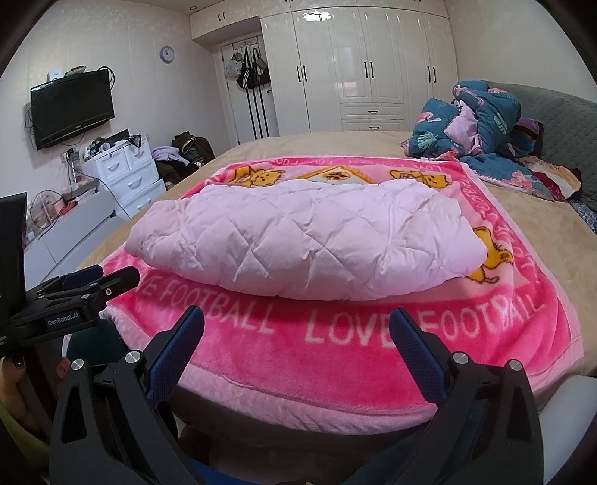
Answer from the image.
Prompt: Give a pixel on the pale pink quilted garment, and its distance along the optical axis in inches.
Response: column 306, row 243, 11.3 inches

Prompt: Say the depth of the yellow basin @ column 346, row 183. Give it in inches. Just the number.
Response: not visible

